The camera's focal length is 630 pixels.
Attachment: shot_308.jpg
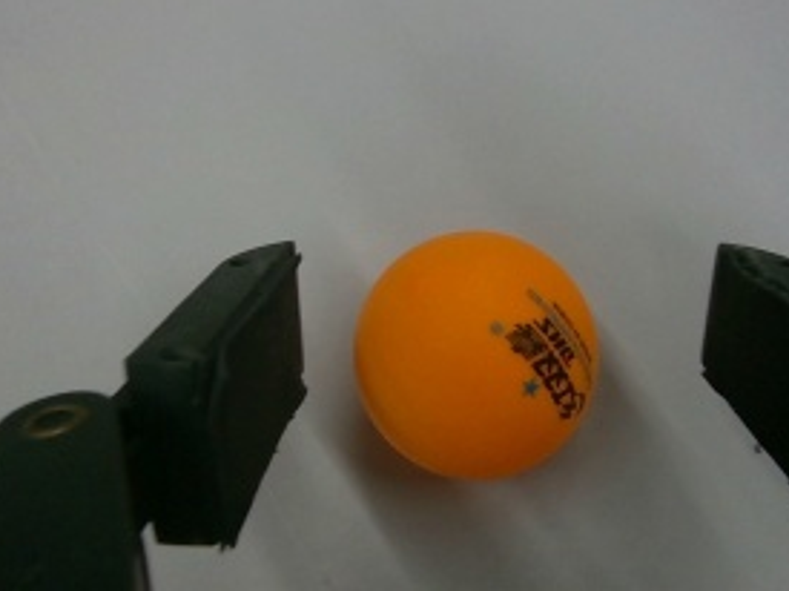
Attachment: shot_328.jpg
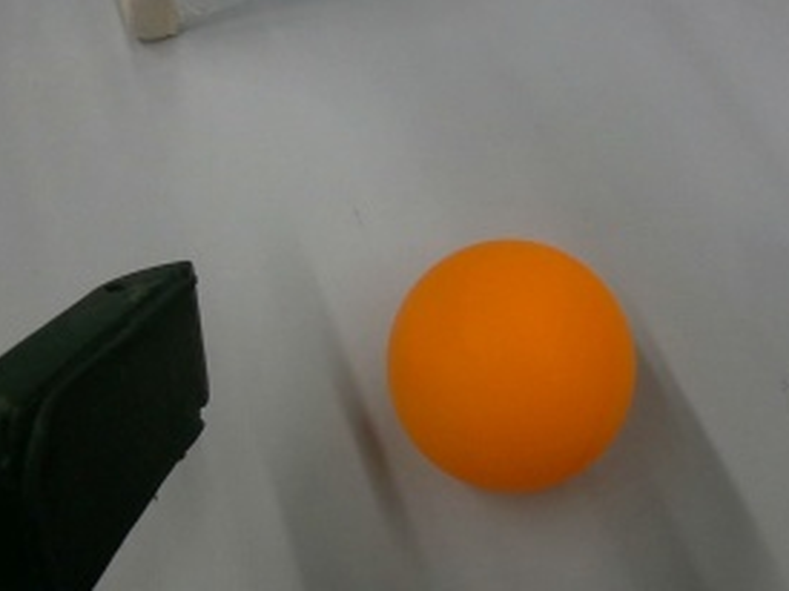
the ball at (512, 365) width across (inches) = 1.5
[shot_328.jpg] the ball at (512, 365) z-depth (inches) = 3.3
